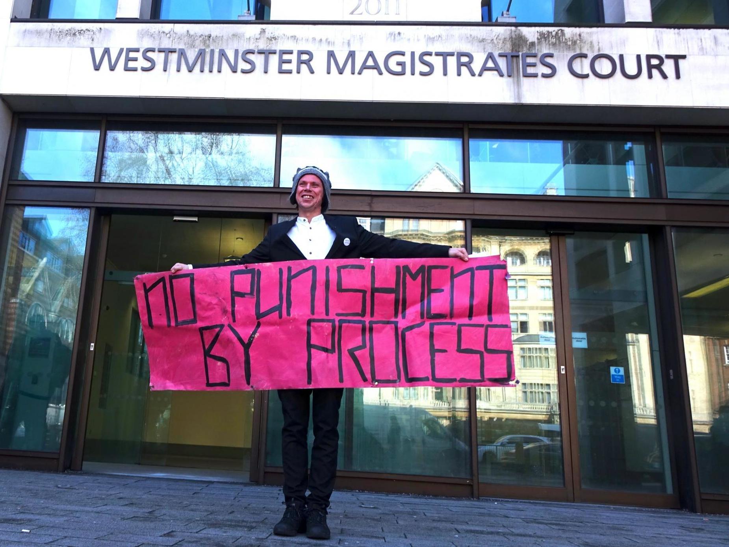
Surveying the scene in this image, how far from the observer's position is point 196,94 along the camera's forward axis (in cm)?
637

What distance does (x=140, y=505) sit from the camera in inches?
162

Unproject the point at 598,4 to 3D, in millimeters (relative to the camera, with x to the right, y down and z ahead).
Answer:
(2899, -3326, 7094)

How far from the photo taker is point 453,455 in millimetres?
5922

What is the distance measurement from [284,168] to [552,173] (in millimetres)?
3052

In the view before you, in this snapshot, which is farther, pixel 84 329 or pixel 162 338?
pixel 84 329

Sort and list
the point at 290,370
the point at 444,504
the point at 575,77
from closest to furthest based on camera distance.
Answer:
the point at 290,370
the point at 444,504
the point at 575,77

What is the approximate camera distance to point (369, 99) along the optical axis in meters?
6.31

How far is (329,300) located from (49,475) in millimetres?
3691

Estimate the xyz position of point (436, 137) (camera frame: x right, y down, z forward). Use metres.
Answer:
(0.84, -1.58, 6.68)

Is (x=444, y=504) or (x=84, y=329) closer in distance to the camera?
(x=444, y=504)

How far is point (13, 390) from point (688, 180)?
7737mm

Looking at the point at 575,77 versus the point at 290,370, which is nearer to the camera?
the point at 290,370

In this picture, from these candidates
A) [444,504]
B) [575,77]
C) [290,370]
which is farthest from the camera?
[575,77]

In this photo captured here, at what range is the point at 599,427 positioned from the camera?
6.04m

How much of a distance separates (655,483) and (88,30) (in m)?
7.93

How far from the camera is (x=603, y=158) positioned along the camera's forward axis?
6.54 meters

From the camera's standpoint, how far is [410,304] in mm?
4207

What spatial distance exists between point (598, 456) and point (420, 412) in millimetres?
1901

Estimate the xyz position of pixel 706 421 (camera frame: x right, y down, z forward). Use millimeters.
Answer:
(3481, 1504, 5832)

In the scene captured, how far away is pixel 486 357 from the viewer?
161 inches

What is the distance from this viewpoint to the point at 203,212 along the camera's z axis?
21.2 feet

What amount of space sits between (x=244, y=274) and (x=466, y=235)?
2.93 metres
